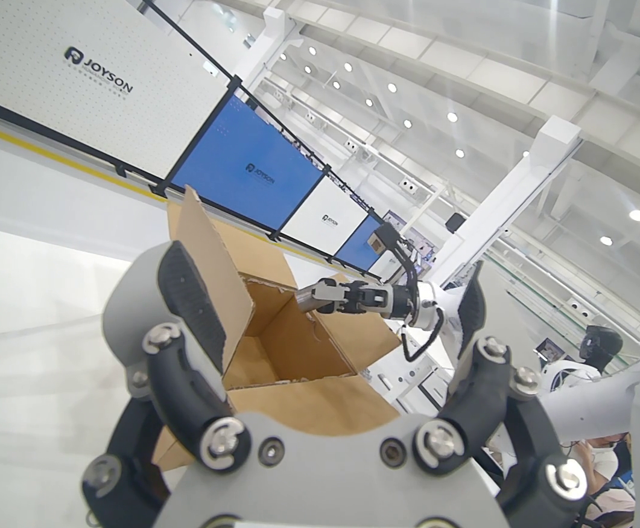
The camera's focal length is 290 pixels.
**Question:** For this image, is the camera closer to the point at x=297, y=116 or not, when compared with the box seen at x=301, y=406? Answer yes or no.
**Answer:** no

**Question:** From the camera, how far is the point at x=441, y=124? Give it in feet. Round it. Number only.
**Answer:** 27

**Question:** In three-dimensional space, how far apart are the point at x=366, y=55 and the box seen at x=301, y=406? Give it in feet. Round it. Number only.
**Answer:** 34

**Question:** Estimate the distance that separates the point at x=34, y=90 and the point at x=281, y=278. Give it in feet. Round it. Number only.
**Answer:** 7

